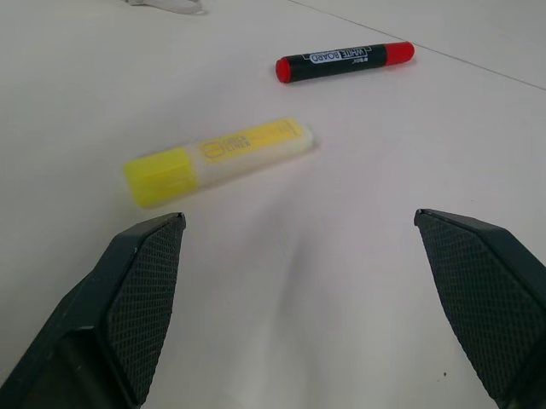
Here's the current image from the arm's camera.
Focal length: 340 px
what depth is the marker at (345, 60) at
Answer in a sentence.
From where the picture was taken, the marker at (345, 60) is about 25.8 cm away.
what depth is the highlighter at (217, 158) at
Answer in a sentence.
From where the picture was taken, the highlighter at (217, 158) is about 18.2 cm away.
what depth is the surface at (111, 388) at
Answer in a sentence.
From where the picture was taken, the surface at (111, 388) is about 6.1 cm away.
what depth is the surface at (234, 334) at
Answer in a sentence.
From where the picture was taken, the surface at (234, 334) is about 13.3 cm away.
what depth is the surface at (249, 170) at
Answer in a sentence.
From where the picture was taken, the surface at (249, 170) is about 19.1 cm away.
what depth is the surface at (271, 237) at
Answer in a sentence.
From where the picture was taken, the surface at (271, 237) is about 16.4 cm away.
